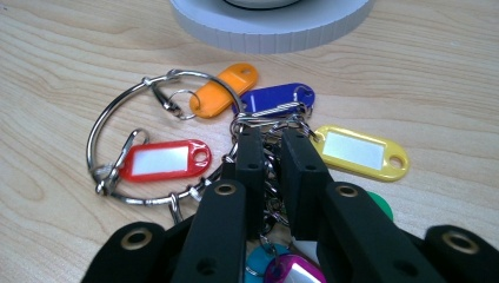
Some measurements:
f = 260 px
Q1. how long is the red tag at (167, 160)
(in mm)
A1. 45 millimetres

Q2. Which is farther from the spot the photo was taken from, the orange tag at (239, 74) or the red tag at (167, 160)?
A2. The orange tag

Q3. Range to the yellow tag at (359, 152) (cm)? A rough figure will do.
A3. 12 centimetres

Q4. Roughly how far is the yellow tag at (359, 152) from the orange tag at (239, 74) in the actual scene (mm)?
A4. 84 millimetres

